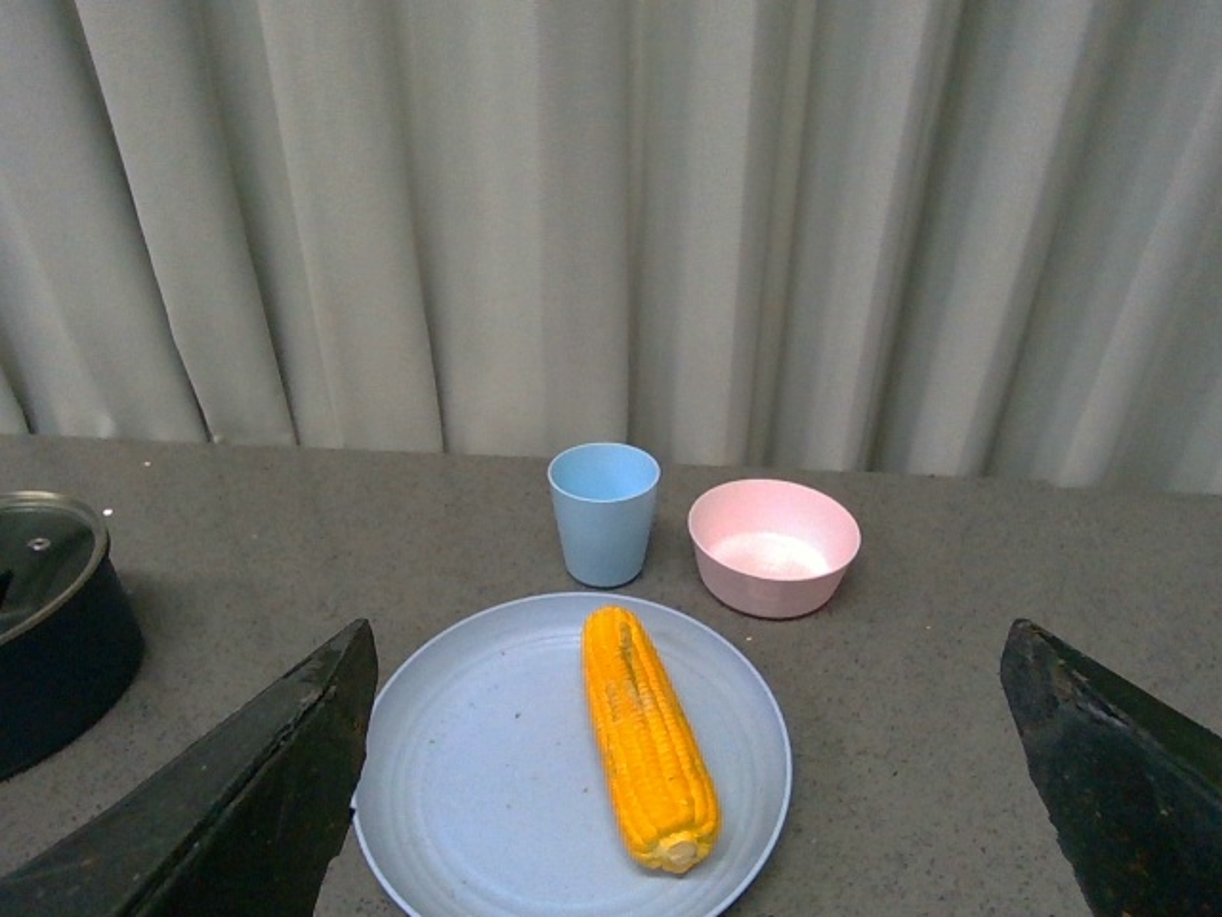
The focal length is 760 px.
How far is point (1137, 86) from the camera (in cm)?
55.0
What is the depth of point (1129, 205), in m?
0.58
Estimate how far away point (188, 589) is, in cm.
55.2
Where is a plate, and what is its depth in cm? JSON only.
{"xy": [482, 807], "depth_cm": 39.3}
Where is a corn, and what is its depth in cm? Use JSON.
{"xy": [659, 784], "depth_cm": 35.0}
